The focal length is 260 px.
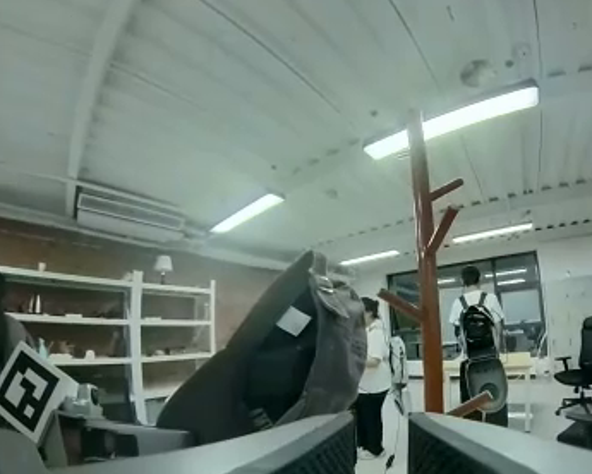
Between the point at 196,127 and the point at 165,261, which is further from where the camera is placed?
the point at 165,261

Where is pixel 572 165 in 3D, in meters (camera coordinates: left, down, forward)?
(-2.925, -1.002, 1.813)

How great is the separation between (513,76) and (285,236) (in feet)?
12.654

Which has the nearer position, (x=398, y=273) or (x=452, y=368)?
(x=452, y=368)

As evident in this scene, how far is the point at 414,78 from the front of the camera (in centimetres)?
155.8

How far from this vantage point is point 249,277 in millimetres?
4763

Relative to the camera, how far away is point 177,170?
9.294ft

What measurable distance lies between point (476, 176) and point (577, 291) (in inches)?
119.39

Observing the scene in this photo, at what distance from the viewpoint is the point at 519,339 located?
3.421 m

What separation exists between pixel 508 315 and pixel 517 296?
1.405 ft

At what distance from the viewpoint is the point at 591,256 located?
2.598 meters

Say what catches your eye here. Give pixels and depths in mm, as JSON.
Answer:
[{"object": "cap", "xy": [280, 356], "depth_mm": 241}, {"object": "stand", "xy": [422, 272], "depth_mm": 372}]

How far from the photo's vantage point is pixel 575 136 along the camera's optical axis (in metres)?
1.469

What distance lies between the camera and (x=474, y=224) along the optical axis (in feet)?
11.519

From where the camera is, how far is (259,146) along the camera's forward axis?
2.459 meters

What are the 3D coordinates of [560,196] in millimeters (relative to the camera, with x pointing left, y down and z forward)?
(-3298, -724, 2229)

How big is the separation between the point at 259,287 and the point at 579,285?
19.007 feet

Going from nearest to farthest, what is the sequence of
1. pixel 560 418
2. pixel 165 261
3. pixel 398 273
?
pixel 560 418
pixel 165 261
pixel 398 273
